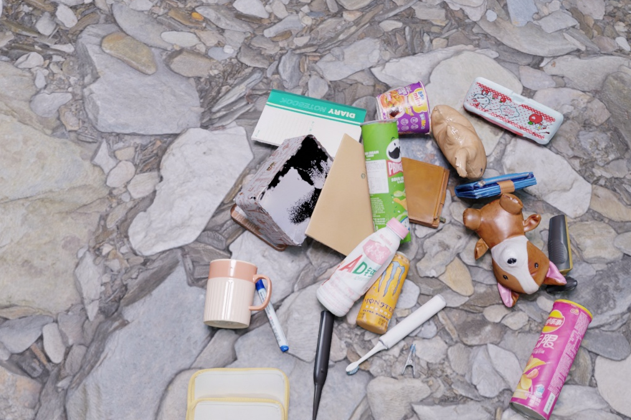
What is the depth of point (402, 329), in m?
1.009
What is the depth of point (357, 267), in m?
0.981
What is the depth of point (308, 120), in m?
1.170
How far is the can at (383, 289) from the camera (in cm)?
103.6
